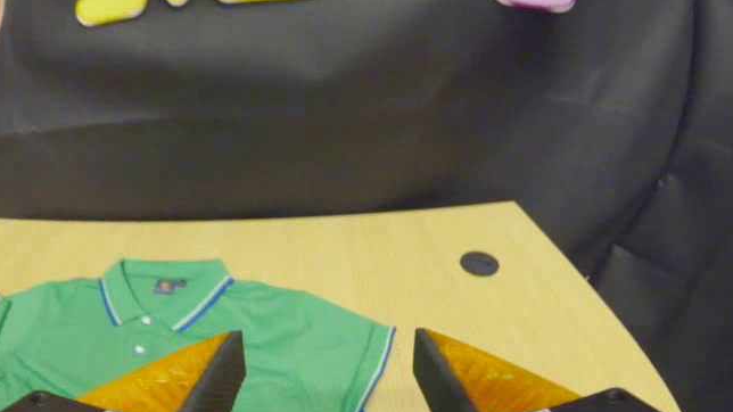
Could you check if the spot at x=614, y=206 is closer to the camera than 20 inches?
nope
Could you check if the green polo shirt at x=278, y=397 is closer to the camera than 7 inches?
nope
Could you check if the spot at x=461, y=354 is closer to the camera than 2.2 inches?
nope
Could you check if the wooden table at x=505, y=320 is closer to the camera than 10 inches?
nope
